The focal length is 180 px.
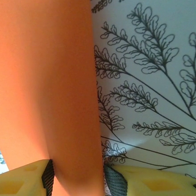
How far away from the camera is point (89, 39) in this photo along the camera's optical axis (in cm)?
6.2

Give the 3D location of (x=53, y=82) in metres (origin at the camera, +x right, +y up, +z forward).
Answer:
(-0.019, 0.007, 0.073)

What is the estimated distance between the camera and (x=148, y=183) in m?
0.070

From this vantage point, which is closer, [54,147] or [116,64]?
[116,64]

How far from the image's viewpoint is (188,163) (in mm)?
70

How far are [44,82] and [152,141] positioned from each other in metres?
0.052

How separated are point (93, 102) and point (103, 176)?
4.6 centimetres

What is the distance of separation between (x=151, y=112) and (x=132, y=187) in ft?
0.100

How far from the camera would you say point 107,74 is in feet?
0.217

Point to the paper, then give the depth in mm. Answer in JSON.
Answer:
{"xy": [28, 59], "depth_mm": 74}

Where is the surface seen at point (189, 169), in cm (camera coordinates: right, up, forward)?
(3.6, -2.8, 7.1)

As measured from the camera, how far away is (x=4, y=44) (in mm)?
77

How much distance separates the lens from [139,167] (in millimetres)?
79

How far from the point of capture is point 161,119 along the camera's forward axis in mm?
66

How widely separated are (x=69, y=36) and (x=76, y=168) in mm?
65

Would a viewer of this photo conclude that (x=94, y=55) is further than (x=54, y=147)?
No

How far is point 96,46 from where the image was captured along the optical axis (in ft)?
0.206
